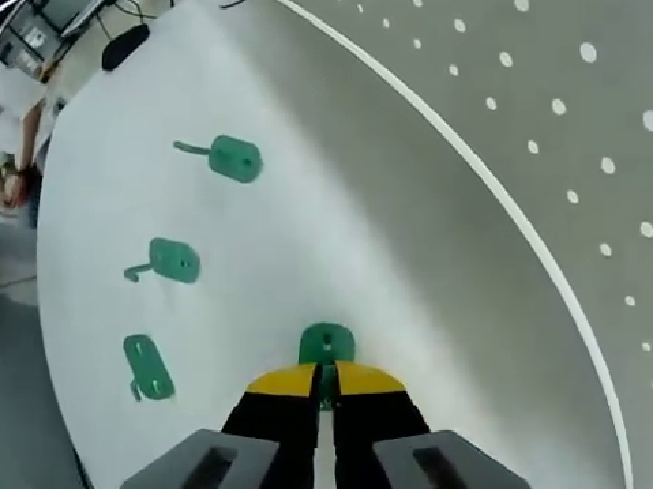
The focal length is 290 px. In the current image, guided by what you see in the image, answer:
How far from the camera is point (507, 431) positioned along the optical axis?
10.2cm

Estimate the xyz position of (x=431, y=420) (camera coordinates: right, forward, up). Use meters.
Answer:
(0.051, 0.115, -0.086)

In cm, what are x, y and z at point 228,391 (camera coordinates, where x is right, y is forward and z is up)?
(-5.4, 14.0, -8.3)

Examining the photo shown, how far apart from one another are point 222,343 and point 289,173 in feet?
0.35

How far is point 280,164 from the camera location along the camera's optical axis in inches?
6.64

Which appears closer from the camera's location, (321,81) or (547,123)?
(547,123)

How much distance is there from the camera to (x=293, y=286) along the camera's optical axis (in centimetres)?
14.7

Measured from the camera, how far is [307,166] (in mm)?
164

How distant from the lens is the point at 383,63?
0.519ft

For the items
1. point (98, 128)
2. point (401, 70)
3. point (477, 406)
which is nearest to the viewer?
point (477, 406)

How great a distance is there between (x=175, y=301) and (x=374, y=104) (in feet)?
0.58

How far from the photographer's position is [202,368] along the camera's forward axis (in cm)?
14.7

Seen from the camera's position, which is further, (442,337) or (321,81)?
(321,81)

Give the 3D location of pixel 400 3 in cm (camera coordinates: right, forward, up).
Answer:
(3.6, 9.8, 11.5)

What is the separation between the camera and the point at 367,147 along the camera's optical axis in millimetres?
159

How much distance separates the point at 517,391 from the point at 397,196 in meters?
0.12

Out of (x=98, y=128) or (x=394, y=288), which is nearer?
(x=394, y=288)

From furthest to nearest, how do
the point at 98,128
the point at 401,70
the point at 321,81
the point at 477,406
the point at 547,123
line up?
the point at 98,128 → the point at 321,81 → the point at 401,70 → the point at 477,406 → the point at 547,123

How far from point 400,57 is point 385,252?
0.368 ft

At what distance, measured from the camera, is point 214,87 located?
8.14 inches

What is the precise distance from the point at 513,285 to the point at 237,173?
0.17 metres

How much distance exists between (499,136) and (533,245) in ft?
0.20

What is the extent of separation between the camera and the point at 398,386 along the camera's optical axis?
86 mm
